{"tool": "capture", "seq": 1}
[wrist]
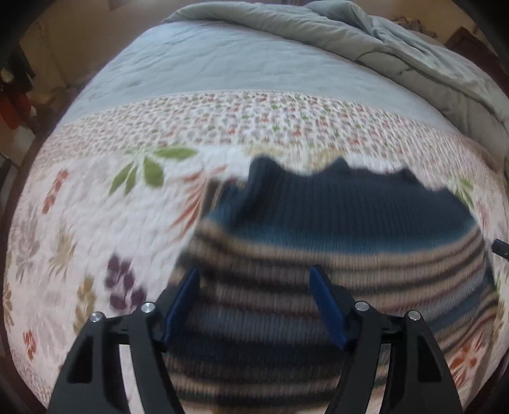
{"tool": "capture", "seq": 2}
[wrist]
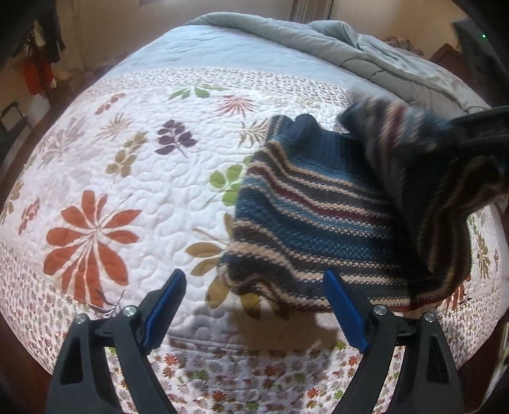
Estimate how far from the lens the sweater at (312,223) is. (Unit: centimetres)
21 centimetres
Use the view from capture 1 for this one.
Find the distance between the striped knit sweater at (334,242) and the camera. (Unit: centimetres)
18 centimetres
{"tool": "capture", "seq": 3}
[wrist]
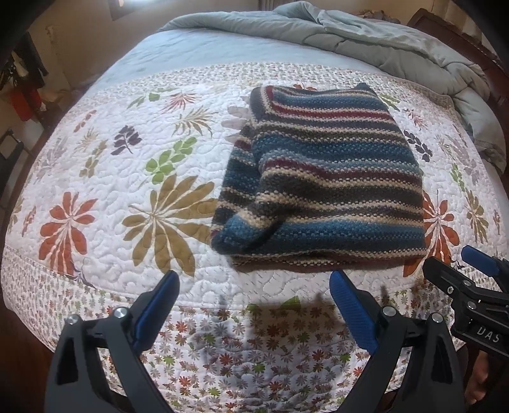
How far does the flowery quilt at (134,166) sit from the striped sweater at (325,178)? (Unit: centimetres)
28 centimetres
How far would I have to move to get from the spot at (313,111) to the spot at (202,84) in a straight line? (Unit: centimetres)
34 centimetres
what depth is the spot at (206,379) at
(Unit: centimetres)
15 centimetres
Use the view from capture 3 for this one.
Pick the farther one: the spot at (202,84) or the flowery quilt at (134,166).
the spot at (202,84)
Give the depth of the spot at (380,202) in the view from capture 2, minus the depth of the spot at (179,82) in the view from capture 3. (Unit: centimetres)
-18 centimetres
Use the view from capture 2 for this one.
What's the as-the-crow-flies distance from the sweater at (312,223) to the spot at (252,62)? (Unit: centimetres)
61 centimetres
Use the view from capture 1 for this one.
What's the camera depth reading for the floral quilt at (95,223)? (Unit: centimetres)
20 centimetres
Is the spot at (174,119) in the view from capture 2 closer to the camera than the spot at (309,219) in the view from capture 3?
no
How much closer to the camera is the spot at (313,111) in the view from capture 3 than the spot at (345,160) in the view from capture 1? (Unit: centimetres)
3 centimetres
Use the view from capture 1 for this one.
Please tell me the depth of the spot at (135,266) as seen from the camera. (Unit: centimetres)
19 centimetres
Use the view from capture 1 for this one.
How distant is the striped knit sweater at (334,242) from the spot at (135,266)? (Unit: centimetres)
21 centimetres
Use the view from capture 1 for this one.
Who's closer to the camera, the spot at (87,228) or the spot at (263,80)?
the spot at (87,228)
